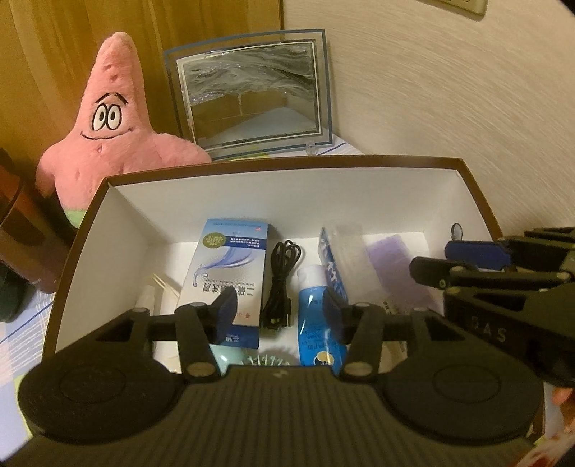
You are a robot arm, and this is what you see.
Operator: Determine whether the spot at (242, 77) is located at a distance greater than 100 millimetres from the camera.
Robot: yes
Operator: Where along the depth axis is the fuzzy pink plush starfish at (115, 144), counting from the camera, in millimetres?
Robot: roughly 229 millimetres
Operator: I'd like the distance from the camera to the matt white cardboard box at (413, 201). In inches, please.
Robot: roughly 9.6 inches
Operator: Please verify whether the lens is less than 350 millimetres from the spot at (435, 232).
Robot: yes
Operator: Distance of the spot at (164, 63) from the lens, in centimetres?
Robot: roughly 28.5 centimetres
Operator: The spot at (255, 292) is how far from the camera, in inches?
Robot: roughly 8.0 inches
